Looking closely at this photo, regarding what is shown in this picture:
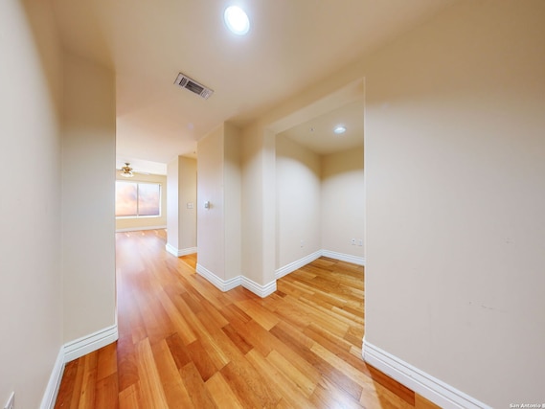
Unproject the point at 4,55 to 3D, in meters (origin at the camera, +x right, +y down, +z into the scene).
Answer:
(-0.98, -0.55, 0.72)

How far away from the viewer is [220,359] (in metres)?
1.35

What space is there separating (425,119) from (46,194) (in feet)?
7.74

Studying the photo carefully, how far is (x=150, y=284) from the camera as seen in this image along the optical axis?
8.81 ft

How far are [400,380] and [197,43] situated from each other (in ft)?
9.00

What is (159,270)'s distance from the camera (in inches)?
125

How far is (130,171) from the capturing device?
5574 millimetres

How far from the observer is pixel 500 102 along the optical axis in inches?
30.9

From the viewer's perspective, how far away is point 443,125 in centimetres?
94

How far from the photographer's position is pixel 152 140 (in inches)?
122

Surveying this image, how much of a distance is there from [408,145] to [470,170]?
1.15 feet

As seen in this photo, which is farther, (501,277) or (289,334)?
(289,334)

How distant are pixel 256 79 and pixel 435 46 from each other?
1.33 m

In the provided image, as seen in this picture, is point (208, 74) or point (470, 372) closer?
point (470, 372)

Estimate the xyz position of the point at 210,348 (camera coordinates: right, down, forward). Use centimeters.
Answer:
(-49, 119, 147)

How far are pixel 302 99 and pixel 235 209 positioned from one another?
162cm

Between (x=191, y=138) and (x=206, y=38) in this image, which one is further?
(x=191, y=138)

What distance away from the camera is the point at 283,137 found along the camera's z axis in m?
2.84

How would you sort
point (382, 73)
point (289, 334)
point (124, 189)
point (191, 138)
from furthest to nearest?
point (124, 189) → point (191, 138) → point (289, 334) → point (382, 73)

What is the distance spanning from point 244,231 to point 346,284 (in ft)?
5.45

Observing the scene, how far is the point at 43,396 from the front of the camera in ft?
3.40

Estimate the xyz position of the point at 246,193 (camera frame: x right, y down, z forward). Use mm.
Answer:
(-331, -164, 2472)

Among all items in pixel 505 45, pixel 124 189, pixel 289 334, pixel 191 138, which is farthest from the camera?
pixel 124 189
